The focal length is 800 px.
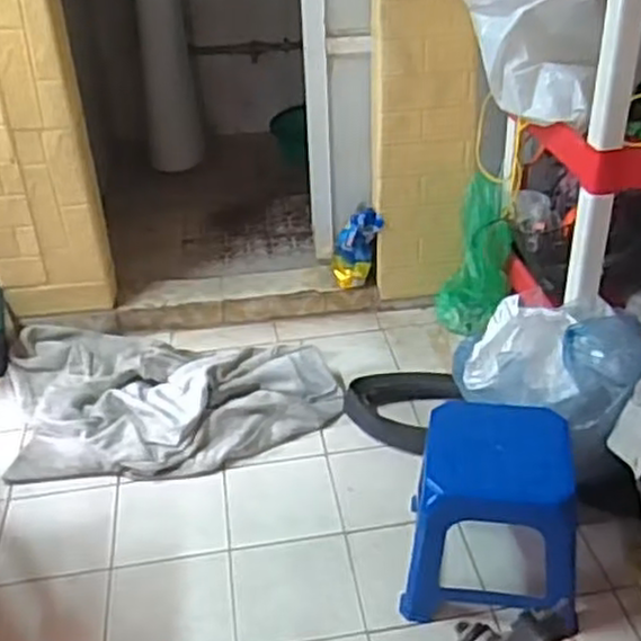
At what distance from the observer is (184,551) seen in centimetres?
137.0

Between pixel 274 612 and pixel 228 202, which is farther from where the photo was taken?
pixel 228 202

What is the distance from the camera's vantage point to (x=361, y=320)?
1.863 m

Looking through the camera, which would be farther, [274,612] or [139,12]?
[139,12]

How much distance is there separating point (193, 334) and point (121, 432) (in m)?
0.373

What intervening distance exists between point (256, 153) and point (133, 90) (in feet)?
1.353

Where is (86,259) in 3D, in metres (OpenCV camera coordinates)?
(-0.504, -0.131, 1.738)

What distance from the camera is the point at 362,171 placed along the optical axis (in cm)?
180.5

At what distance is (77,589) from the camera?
132.4 cm

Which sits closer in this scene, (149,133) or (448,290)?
(448,290)

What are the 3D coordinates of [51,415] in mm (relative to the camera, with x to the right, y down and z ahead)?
(-518, 182, 1563)

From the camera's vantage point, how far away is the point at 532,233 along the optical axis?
1.570m

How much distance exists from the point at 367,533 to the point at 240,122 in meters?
1.638

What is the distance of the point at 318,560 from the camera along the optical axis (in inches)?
52.90

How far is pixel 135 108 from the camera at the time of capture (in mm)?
2445

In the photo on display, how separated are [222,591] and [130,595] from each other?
14.9 centimetres

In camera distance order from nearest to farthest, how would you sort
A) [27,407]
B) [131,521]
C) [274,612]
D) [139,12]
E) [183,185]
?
[274,612] < [131,521] < [27,407] < [139,12] < [183,185]

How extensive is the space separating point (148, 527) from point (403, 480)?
0.460 metres

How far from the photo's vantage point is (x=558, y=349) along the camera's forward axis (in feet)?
4.295

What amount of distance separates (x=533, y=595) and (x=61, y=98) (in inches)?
47.99

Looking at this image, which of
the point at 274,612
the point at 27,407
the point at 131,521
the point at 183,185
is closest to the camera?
the point at 274,612

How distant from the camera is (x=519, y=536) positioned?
53.50 inches

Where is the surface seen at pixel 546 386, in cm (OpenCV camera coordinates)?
(35.9, 10.5, 126.9)
